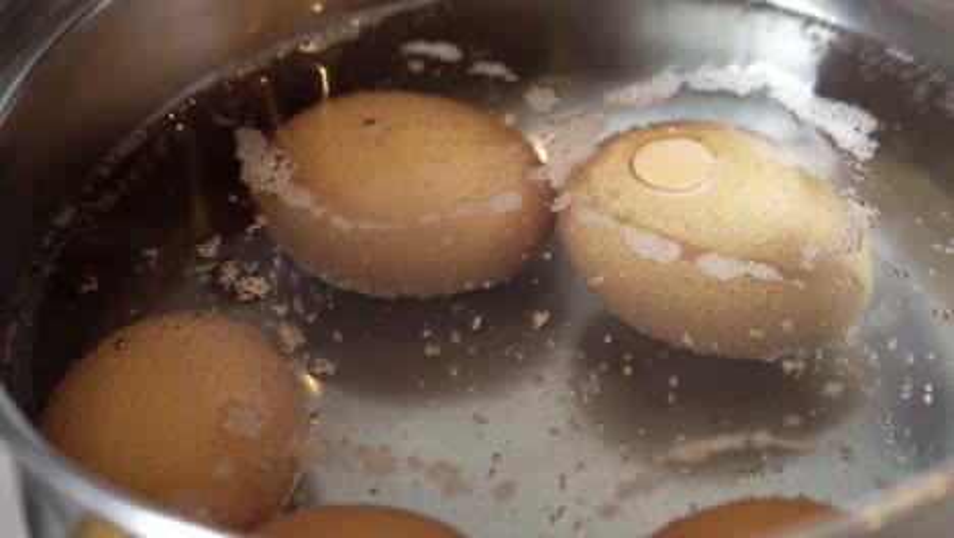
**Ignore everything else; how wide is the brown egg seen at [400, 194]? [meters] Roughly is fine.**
Approx. 0.04 meters.

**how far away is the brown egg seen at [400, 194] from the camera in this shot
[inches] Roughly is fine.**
Approx. 14 inches.

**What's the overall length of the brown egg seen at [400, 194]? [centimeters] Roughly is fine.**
Approx. 6 centimeters.

